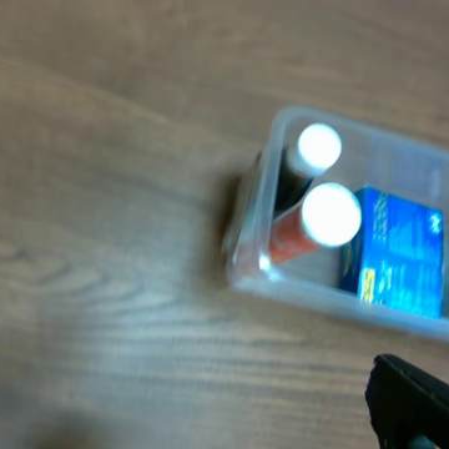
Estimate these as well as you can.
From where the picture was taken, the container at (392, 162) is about 32.2 cm away.
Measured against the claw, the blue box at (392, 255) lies right.
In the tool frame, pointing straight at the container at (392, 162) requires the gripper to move down.
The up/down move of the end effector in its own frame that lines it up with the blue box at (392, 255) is 10.3 cm down.
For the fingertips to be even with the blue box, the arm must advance 23.0 cm.
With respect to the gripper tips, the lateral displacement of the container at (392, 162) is 17.4 cm to the right.
